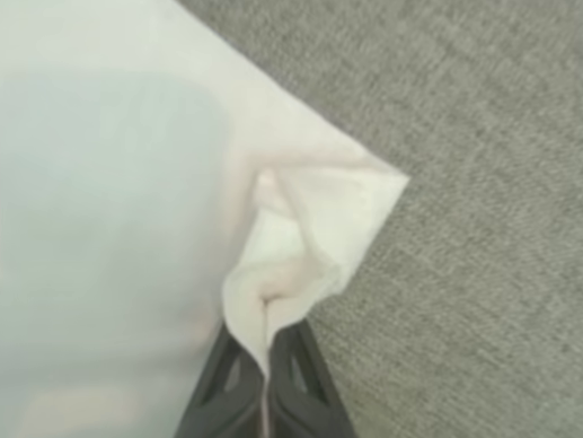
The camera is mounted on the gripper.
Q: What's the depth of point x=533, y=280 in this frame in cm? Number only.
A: 10.6
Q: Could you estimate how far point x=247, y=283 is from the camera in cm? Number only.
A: 8.8
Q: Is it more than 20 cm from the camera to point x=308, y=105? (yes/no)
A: No.
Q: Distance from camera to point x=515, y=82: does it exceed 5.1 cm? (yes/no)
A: Yes.
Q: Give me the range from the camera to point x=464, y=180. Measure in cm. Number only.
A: 10.4
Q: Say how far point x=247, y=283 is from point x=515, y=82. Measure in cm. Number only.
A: 6.2
